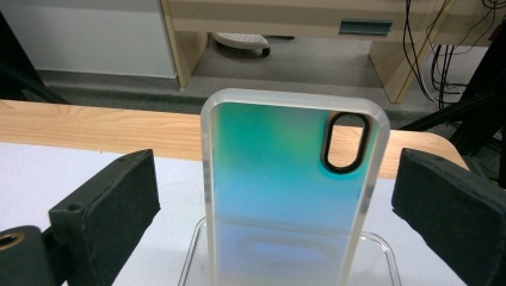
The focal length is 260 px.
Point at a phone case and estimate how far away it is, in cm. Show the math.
Position in the image: (287, 201)
Edges: (205, 187), (372, 187)
Apparent size = 372 - 205 = 167 px
Actual size ≈ 7.6 cm
Distance = focal length * actual size / apparent size = 260 * 7.6 / 167 = 11.8 cm
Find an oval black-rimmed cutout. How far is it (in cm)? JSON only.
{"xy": [338, 169], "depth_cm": 11.4}
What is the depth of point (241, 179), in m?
0.121
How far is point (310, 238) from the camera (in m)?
0.134
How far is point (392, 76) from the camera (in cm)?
143.4
